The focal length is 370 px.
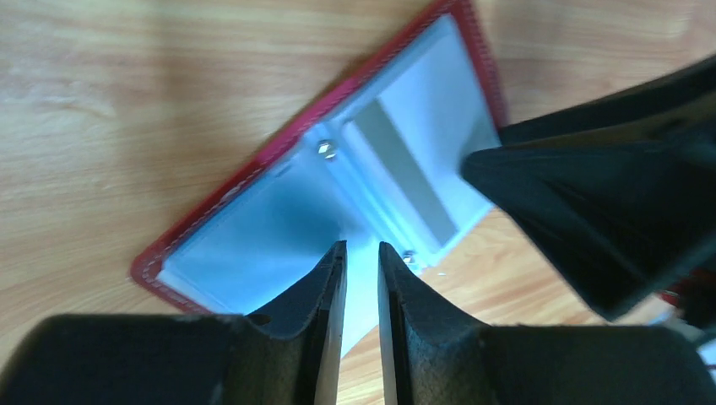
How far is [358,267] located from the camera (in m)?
0.163

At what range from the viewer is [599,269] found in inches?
4.97

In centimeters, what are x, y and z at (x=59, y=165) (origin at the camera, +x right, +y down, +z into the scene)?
(-8.6, -1.1, 10.2)

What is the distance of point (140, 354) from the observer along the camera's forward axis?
31 mm

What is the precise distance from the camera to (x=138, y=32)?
9.9cm

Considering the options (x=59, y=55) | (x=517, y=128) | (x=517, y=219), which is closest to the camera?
(x=59, y=55)

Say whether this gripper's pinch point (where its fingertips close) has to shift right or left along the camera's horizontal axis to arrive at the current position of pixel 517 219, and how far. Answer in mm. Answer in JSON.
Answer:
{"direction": "right", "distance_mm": 63}

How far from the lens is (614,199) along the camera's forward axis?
11.4 centimetres

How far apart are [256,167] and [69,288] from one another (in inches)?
2.75

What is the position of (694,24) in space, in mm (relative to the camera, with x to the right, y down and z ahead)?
(209, -116, 230)

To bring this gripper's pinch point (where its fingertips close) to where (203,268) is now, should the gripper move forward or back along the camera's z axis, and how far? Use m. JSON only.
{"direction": "back", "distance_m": 0.019}

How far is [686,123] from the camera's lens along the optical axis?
0.088m

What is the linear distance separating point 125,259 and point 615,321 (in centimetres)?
16.4

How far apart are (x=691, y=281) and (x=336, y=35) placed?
141 mm

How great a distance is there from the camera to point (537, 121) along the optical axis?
15.9cm

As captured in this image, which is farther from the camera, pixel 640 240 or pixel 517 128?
pixel 517 128

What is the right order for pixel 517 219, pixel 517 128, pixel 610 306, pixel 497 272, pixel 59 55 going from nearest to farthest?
pixel 59 55 < pixel 610 306 < pixel 517 219 < pixel 517 128 < pixel 497 272

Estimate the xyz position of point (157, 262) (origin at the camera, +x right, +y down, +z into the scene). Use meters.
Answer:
(-0.071, 0.019, 0.124)

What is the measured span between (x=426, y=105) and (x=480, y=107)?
29 mm

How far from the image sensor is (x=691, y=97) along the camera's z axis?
118mm

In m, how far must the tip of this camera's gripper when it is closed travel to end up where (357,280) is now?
0.023

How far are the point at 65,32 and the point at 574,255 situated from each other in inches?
6.68

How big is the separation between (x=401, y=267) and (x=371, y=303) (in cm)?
6.8

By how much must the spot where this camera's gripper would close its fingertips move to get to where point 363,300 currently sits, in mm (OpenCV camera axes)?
(1, 27, 23)

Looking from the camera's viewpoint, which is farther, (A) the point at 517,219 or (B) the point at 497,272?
(B) the point at 497,272

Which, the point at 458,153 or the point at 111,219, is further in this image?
the point at 458,153

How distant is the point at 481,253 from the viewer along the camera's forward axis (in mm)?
213
